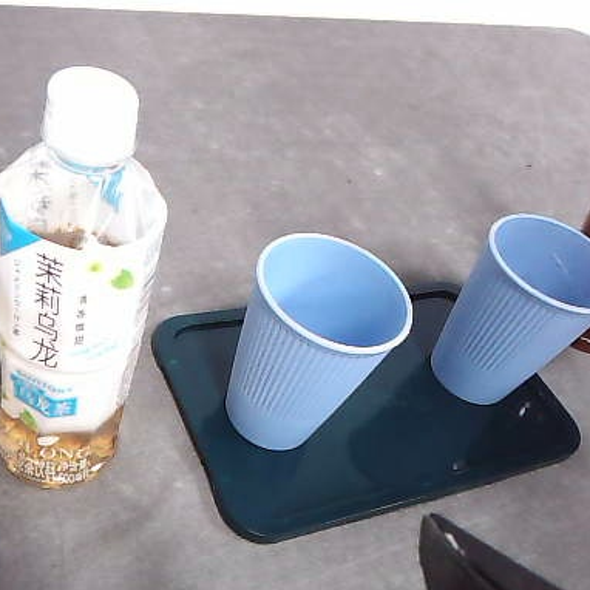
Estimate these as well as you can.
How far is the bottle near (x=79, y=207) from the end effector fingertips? Around 6.0 inches, I'd say.
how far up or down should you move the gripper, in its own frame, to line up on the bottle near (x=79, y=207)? Move the gripper 1.6 inches up.
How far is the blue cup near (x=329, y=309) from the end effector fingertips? Around 11.5 inches, I'd say.
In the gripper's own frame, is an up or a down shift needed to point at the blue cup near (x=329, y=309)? The gripper should go down.
